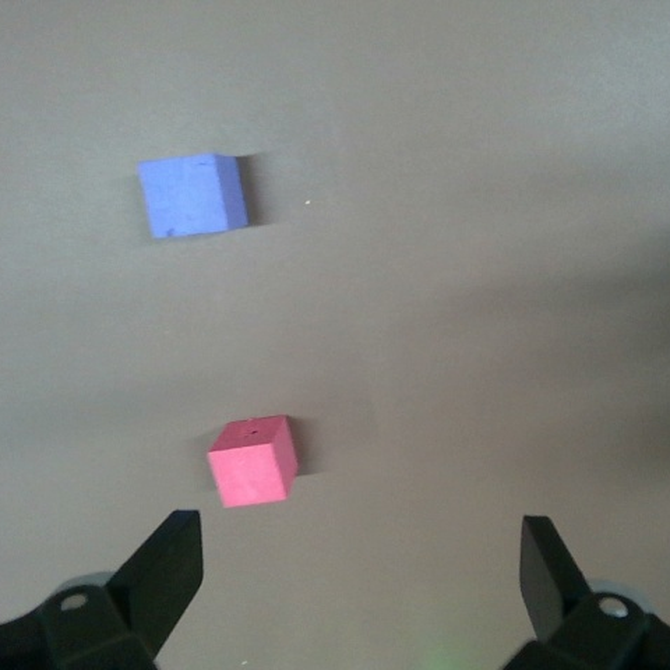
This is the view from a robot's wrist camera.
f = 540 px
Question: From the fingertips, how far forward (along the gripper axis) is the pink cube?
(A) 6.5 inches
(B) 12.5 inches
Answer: (B) 12.5 inches

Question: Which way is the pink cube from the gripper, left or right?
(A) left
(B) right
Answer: (A) left

